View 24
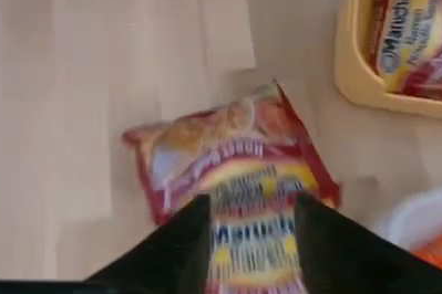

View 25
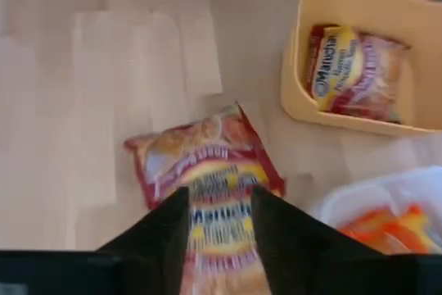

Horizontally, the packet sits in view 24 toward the right.
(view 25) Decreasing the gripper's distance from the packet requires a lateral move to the right.
